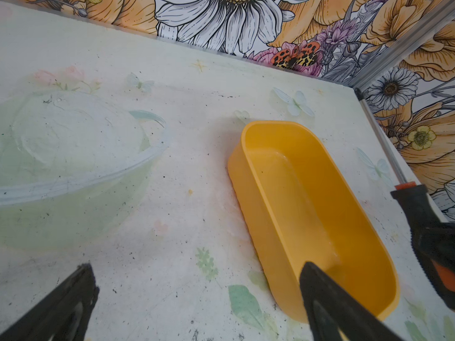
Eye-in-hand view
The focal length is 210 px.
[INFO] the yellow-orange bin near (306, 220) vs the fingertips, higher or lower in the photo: higher
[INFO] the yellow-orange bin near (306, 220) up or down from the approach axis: down
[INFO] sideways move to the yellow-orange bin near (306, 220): right: 17.2 centimeters
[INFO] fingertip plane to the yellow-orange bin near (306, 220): 19.1 centimeters
